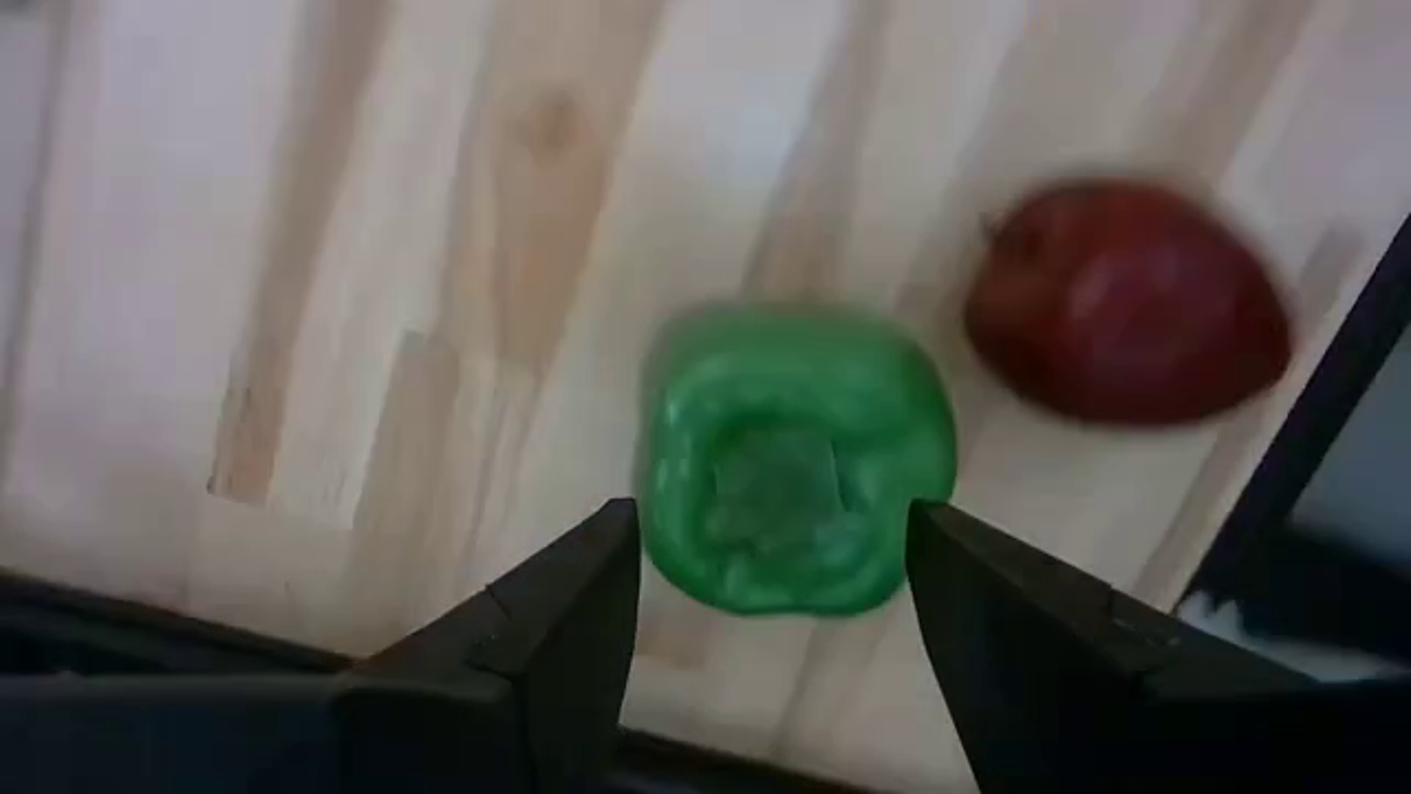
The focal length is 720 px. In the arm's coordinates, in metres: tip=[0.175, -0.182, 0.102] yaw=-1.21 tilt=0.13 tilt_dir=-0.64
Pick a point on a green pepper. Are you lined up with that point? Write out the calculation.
Green pepper: pixel (796, 459)
Going straight down, the gripper lands at: (741, 444)
Offset right in the image ≈ 0.012 m
Offset up in the image ≈ -0.003 m
Image right, in the arm's axes = (cos(yaw), sin(yaw)) = (cos(-1.21), sin(-1.21)) = (0.353, -0.936)
Image up, in the arm's axes = (-sin(yaw), cos(yaw)) = (0.936, 0.353)
Move = offset right × image right + offset up × image up = 0.012 × (0.353, -0.936) + (-0.003) × (0.936, 0.353) = (0.001, -0.012) m
Target = tip + move = (0.175, -0.182) + (0.001, -0.012) = (0.176, -0.194) m
Length of the move = √(0.001² + (-0.012)²) = 0.012 m
Lined up (within 0.02 m)? 0.012 < 0.02, so yes
